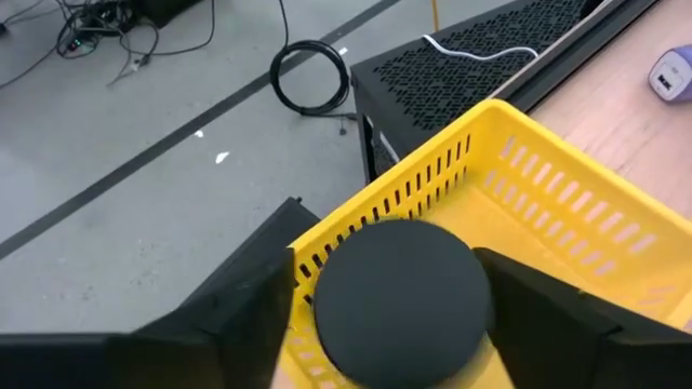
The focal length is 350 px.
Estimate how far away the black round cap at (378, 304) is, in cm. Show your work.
Physical size ≈ 4.4 cm
Edges: (311, 304), (492, 304)
Size in pixels = 492 - 311 = 181 px
Depth = focal length × physical size / size in pixels = 350 × 4.4 / 181 = 8.5 cm
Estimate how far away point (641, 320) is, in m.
0.062
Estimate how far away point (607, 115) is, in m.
0.227
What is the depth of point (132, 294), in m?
1.086
